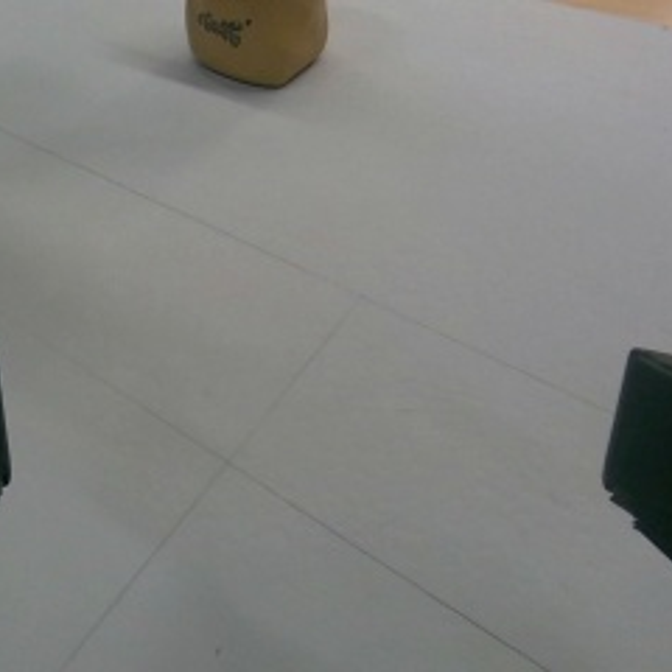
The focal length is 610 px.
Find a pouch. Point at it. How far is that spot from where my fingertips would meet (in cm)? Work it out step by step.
Where the fingertips would meet: pixel (296, 370), depth ≈ 11.2 cm
Pouch: pixel (256, 40), depth ≈ 33.4 cm
Forward = object depth − fingertip depth = 33.4 − 11.2 = 22.2 cm
Right of the fingertips ≈ -0.4 cm
Down from the fingertips ≈ -16.9 cm
Distance = √(forward² + right² + down²) = √(22.2² + (-0.4)² + (-16.9)²) = 27.9 cm
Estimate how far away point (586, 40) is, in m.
0.374
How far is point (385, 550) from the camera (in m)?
0.193
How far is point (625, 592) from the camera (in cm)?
18.1
